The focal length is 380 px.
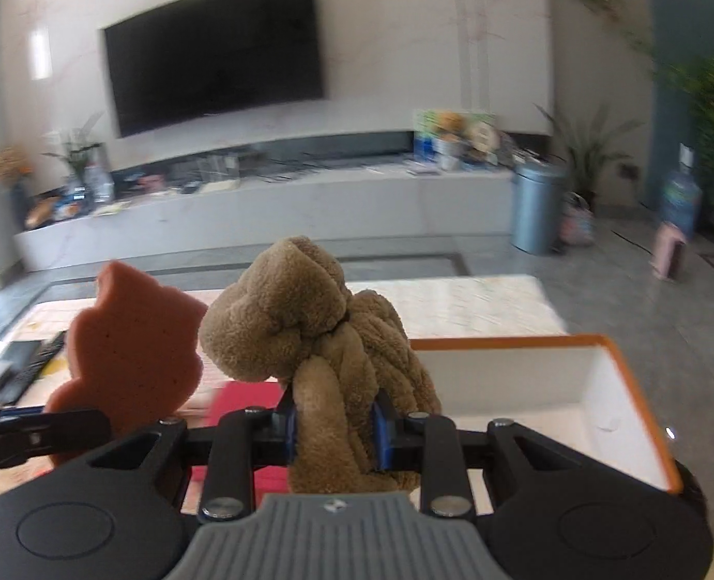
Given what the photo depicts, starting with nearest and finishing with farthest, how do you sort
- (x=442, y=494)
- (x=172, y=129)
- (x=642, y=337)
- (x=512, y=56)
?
(x=442, y=494), (x=642, y=337), (x=512, y=56), (x=172, y=129)

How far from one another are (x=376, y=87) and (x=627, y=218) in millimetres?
1676

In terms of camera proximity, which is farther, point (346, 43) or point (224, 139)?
point (224, 139)

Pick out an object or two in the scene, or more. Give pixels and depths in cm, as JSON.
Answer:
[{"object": "sponge", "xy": [133, 348], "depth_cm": 17.5}, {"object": "plush toy", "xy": [314, 327], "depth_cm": 13.6}, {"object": "bin", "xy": [624, 369], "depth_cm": 33.5}]

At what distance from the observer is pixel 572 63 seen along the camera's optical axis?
5.099 feet

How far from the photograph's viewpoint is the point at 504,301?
644mm

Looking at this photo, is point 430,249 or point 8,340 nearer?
point 8,340

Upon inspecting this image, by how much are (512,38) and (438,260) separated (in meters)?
1.217

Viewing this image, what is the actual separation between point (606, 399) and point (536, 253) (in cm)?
144.3

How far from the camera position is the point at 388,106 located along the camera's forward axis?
69.46 inches

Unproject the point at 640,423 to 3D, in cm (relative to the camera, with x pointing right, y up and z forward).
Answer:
(27.3, -12.4, 28.1)

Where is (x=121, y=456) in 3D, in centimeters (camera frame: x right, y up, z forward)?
(-5.0, -3.5, 6.6)

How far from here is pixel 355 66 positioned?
1661 mm

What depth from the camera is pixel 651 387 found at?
35.84 inches

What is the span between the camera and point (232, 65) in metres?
1.572

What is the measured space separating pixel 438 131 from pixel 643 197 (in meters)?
1.409

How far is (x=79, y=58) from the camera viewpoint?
152.9 cm

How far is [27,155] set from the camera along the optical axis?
1.802 metres
